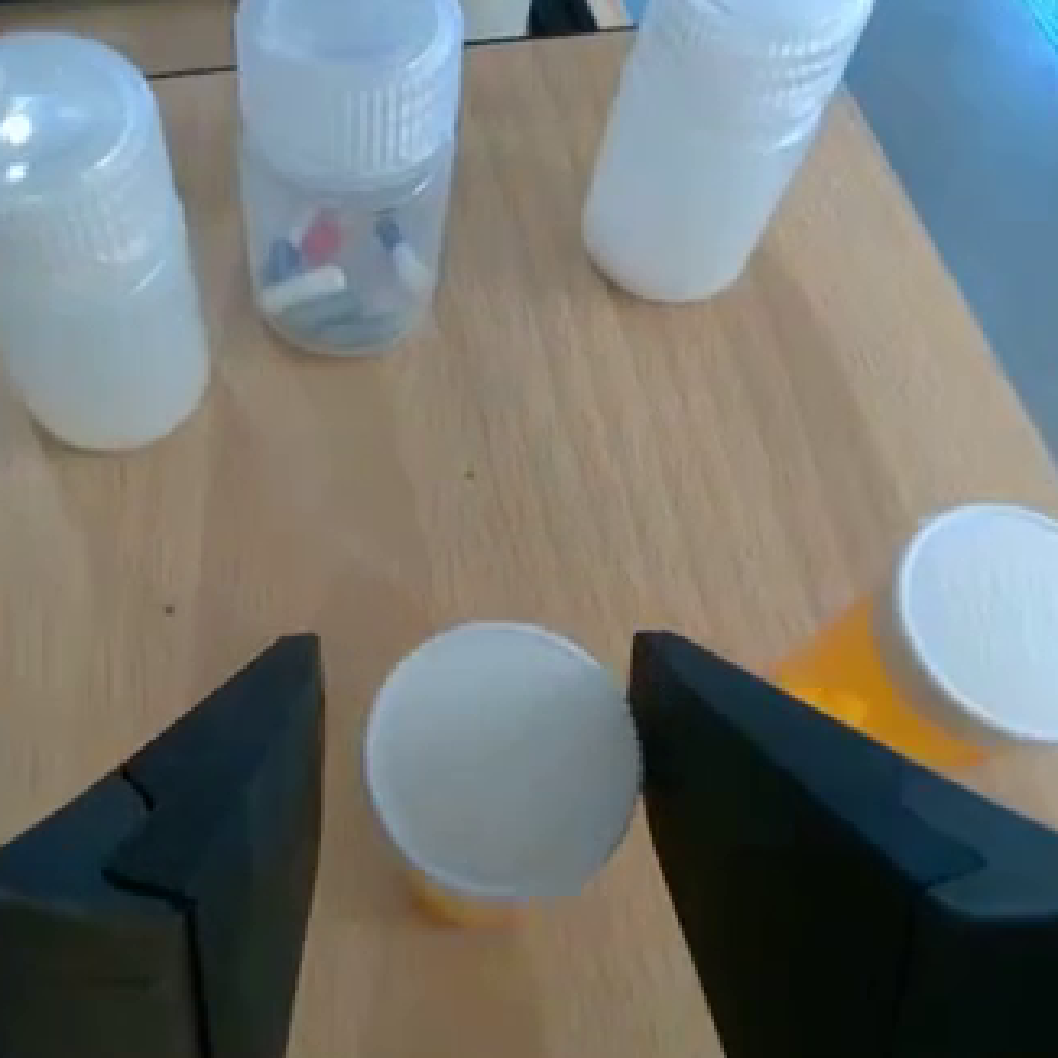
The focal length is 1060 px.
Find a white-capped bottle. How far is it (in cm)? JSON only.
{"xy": [348, 11], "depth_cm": 14.4}
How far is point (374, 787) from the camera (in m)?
0.10
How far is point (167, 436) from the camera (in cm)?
17.8
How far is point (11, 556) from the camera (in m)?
0.17
